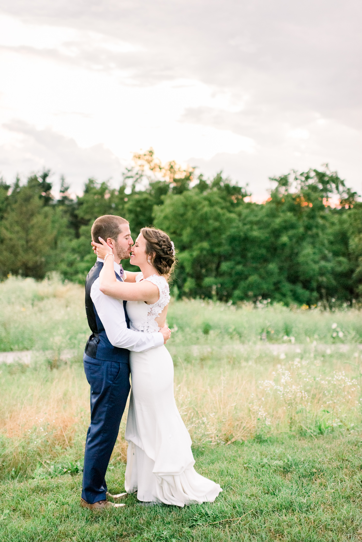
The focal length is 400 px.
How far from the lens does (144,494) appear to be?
3328 millimetres

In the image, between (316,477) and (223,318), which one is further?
(223,318)

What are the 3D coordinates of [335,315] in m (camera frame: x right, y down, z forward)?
(5.42, 1.55, 13.93)

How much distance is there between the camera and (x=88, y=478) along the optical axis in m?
3.18

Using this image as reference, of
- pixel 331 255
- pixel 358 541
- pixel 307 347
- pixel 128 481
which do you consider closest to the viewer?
pixel 358 541

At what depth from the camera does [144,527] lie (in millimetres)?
2963

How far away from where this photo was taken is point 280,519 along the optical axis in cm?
301

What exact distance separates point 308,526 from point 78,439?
2.66 meters

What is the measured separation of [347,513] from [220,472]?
1.19m

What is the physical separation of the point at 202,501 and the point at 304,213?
19074 mm

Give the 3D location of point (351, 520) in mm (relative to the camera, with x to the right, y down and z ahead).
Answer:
(1300, 1902, 3021)

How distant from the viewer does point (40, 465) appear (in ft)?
13.7

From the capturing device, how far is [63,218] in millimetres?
37188

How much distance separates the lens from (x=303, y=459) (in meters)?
4.00

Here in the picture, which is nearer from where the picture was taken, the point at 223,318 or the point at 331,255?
the point at 223,318

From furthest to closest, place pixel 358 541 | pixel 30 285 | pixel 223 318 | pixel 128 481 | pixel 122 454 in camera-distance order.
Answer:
pixel 30 285 → pixel 223 318 → pixel 122 454 → pixel 128 481 → pixel 358 541

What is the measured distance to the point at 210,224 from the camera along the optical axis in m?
20.8

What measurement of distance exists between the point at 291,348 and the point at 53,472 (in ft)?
20.9

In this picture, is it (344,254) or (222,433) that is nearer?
(222,433)

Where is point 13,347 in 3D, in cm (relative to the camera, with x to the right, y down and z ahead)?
(-394, 180, 934)

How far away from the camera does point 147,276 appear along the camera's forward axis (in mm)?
3457

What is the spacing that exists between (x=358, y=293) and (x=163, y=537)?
24913mm

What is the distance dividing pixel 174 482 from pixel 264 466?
1139 mm
